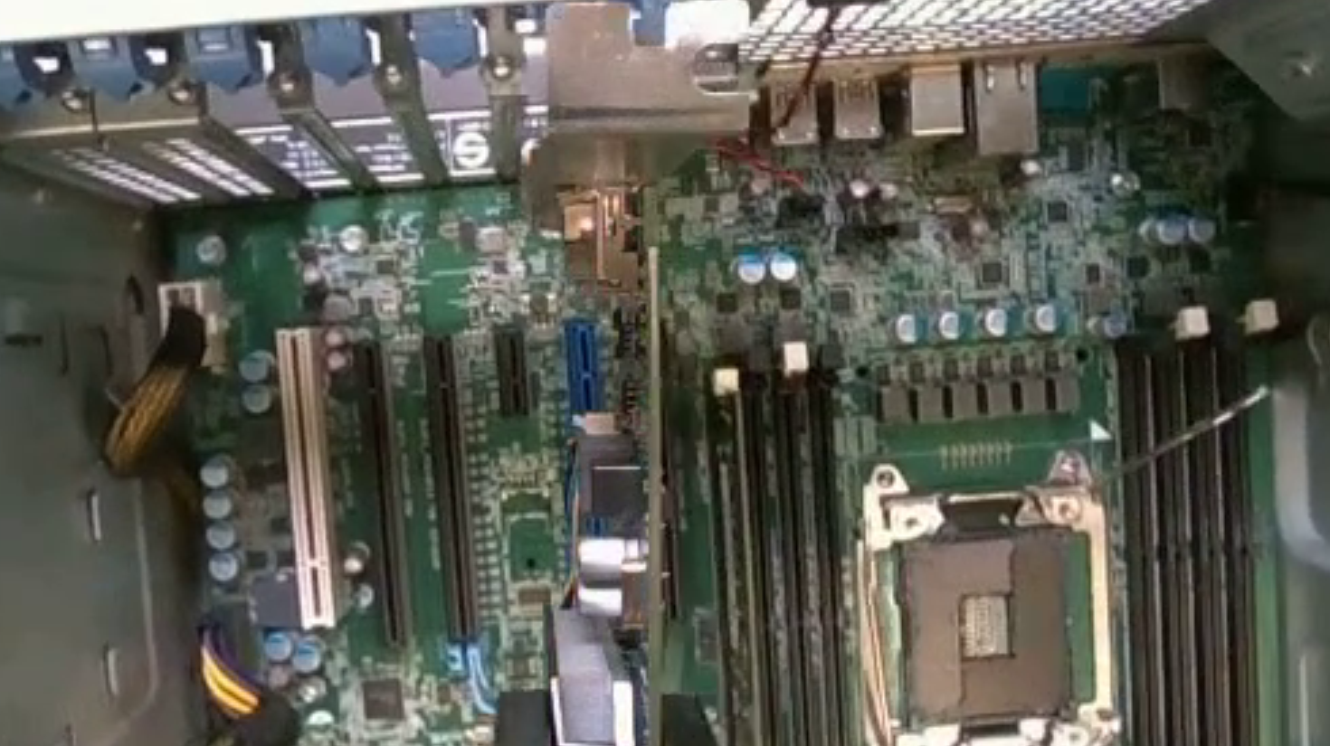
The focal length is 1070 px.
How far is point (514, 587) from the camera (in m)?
0.319
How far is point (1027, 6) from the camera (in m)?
0.237
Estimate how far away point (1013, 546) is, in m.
0.317
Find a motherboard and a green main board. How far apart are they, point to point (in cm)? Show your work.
Motherboard: pixel (951, 462), depth ~ 31.7 cm
Green main board: pixel (451, 259), depth ~ 31.4 cm
Difference in the image plane ~ 16.0 cm
Depth difference = 31.7 - 31.4 = 0.3 cm
Straight-line distance = sqrt(difference in the image plane**2 + depth difference**2) = sqrt(16.0**2 + 0.3**2) = 16.0 cm
